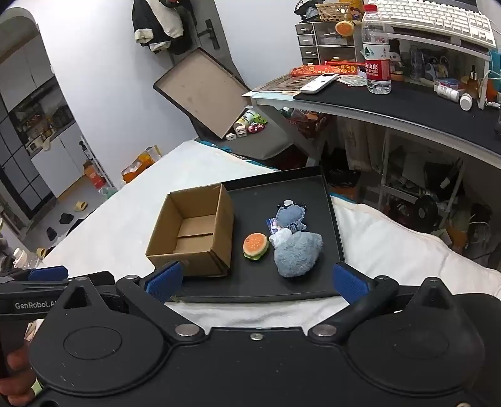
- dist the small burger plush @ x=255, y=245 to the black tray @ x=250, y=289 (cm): 9.2
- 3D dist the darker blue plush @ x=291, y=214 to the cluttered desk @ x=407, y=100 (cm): 37.8
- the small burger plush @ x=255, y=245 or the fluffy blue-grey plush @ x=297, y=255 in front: fluffy blue-grey plush
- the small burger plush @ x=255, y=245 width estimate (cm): 5.3
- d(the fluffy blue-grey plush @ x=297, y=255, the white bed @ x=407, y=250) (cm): 23.5
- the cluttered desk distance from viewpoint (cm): 40.1
